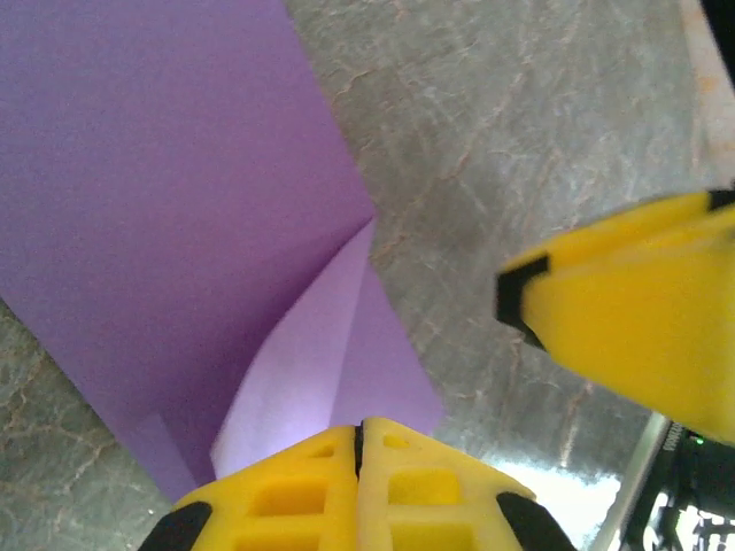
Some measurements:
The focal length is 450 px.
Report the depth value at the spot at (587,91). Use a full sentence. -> Seen from the camera, the spot at (587,91) lies at a depth of 284mm.
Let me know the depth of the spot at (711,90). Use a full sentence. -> Relative to the camera, the spot at (711,90) sits at a depth of 459mm.
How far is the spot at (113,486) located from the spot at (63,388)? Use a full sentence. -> The actual distance between the spot at (113,486) and the spot at (63,388) is close to 28mm.
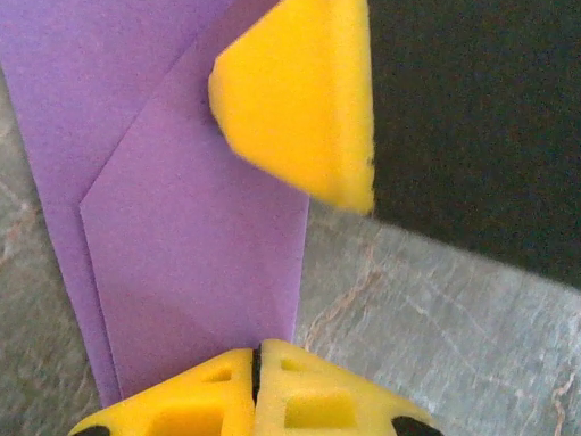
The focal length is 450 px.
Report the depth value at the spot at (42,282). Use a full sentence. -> Seen from the camera, the spot at (42,282) lies at a depth of 75mm.
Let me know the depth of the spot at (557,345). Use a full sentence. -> Relative to the camera, the spot at (557,345) sits at a depth of 153mm.
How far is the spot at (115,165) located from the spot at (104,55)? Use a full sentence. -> The actual distance between the spot at (115,165) and the spot at (104,55) is close to 20mm.
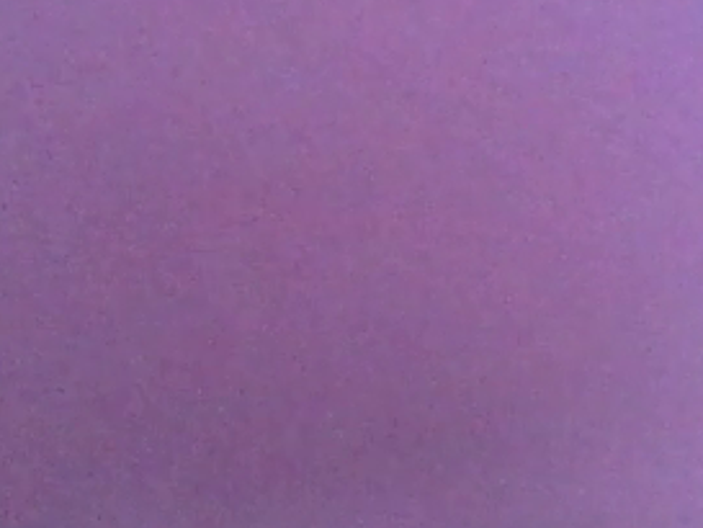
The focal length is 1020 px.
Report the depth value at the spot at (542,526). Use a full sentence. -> Seen from the camera, the spot at (542,526) lies at a depth of 122mm.
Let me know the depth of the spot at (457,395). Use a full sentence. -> Relative to the camera, the spot at (457,395) sits at a depth of 118mm.
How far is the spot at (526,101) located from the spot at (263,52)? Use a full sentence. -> The actual distance between the spot at (526,101) and the spot at (263,52) is close to 31mm.
